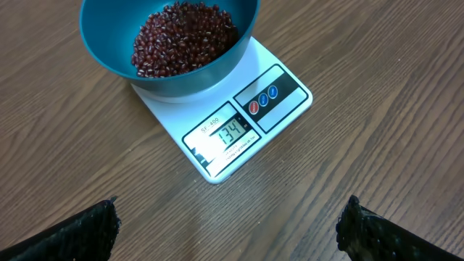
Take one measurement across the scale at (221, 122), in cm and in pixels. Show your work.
Physical size ≈ 15.1 cm
Edges: (172, 138), (273, 55)
Apparent size = √((273 - 172)² + (138 - 55)²) = 131 px
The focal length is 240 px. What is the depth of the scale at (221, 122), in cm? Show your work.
Distance from the camera = focal length · physical size / apparent size = 240 · 15.1 / 131 = 27.7 cm
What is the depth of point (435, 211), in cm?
22.9
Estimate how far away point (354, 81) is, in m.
0.283
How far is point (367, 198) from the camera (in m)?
0.238
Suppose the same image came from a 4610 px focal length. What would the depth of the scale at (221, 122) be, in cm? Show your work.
Distance from the camera = focal length · physical size / apparent size = 4610 · 15.1 / 131 = 531.4 cm
